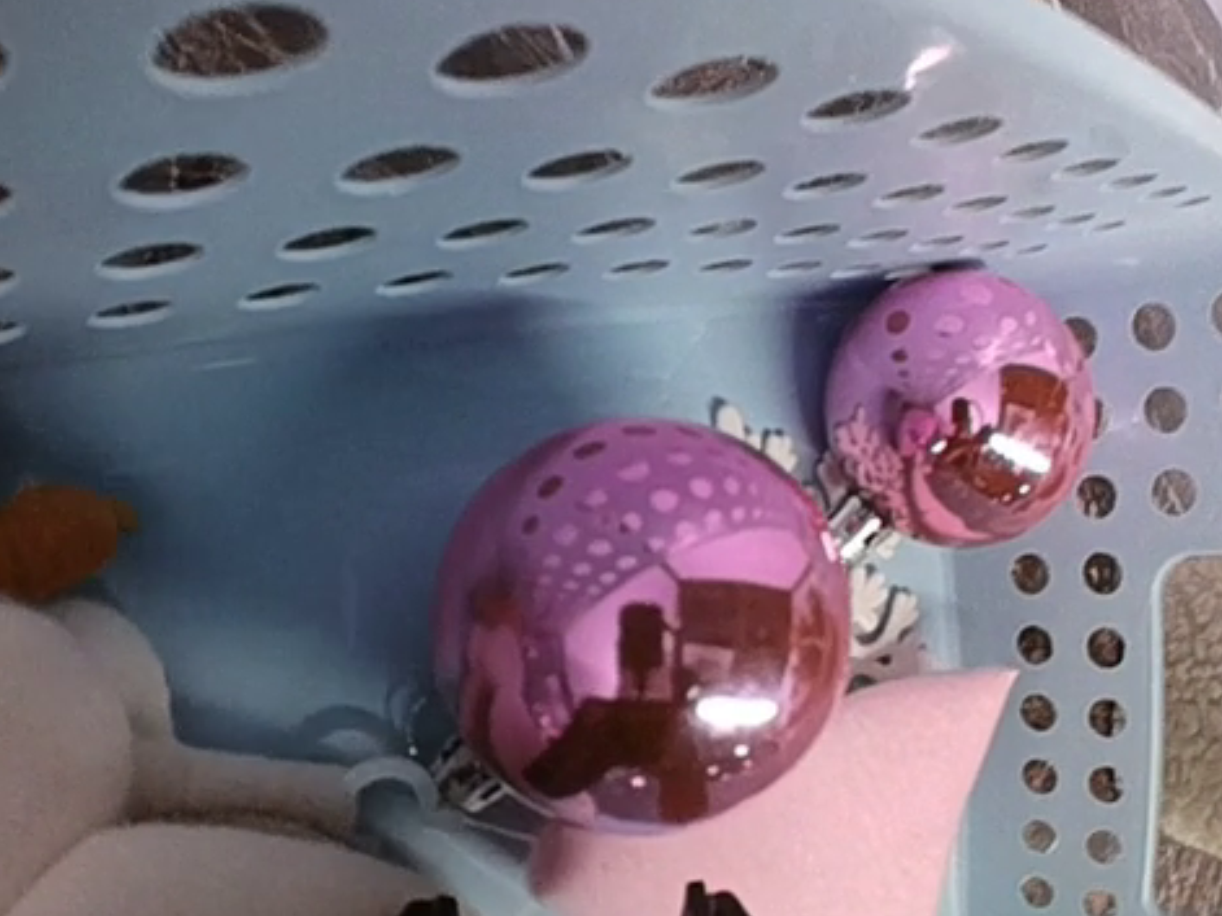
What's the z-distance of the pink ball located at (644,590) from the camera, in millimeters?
It's roughly 85mm from the lens.
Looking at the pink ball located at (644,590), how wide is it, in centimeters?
I'd put it at 4.4cm.
